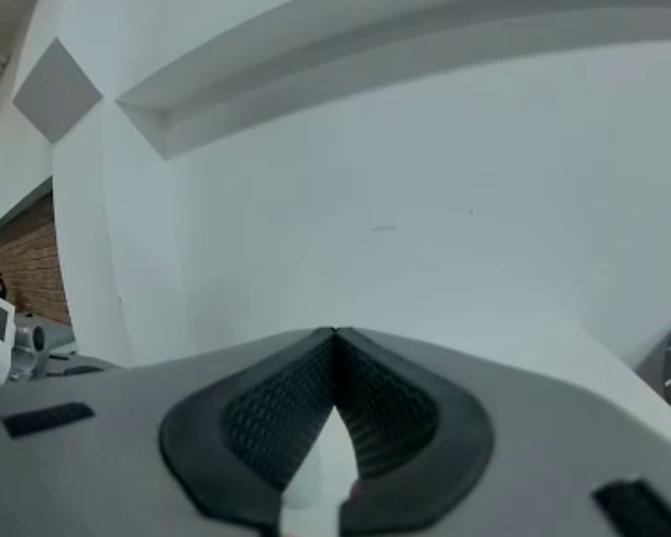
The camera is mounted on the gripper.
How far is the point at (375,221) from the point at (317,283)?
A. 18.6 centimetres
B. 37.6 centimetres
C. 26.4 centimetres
A. 18.6 centimetres
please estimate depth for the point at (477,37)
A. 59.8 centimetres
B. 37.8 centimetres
B. 37.8 centimetres
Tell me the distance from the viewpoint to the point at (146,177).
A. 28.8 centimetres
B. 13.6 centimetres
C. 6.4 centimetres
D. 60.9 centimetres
D. 60.9 centimetres
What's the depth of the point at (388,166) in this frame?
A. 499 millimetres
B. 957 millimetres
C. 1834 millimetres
A. 499 millimetres
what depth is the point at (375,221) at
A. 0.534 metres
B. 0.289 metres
A. 0.534 metres
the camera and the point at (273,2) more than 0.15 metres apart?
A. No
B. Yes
B. Yes
